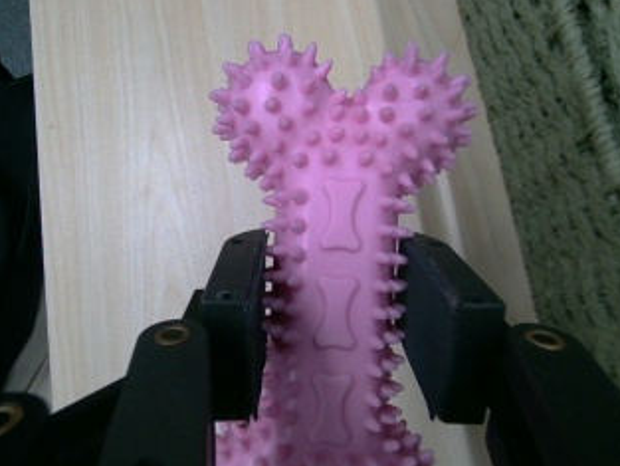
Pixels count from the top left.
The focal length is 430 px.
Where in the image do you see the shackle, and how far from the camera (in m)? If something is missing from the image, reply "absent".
absent
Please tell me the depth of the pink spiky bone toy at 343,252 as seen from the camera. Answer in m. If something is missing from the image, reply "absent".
0.077
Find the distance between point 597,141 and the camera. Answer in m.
0.149
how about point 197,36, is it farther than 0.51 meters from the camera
No.
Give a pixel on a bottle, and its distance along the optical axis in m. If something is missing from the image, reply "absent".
absent
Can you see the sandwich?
No.
